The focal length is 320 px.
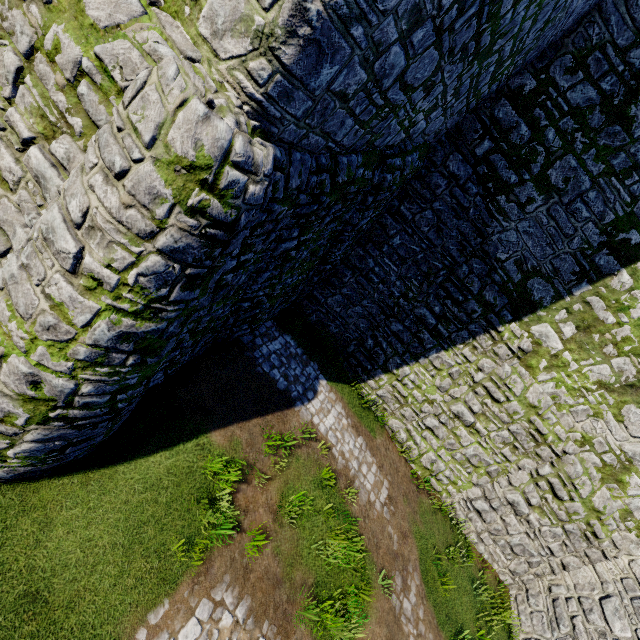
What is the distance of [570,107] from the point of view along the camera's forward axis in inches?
326

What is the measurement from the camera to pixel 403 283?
35.0ft

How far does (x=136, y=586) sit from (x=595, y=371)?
12610 millimetres

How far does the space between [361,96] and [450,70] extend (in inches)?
92.6

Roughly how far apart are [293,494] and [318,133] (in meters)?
7.37

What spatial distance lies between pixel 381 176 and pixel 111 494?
26.1 ft

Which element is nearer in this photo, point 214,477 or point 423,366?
point 214,477

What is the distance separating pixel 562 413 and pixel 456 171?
8562 mm

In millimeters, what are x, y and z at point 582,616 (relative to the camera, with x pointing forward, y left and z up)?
(10547, -8652, -9772)

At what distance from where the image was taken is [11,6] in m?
3.08

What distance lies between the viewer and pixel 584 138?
27.5 feet

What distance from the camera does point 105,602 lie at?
15.0ft

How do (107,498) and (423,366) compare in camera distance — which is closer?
(107,498)

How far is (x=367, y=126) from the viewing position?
5.19 m

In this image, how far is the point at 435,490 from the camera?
39.8 feet

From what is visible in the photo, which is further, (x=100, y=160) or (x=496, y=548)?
(x=496, y=548)

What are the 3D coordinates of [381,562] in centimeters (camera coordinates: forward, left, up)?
(827, -159, -627)

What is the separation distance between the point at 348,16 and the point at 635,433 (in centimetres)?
1349

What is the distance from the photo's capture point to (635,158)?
26.7 feet

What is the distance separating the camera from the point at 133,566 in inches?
195

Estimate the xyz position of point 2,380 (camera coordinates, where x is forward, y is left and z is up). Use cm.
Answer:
(350, 347, -66)

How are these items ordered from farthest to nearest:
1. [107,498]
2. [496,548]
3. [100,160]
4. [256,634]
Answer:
1. [496,548]
2. [256,634]
3. [107,498]
4. [100,160]

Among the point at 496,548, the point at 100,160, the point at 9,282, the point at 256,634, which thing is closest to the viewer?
the point at 100,160
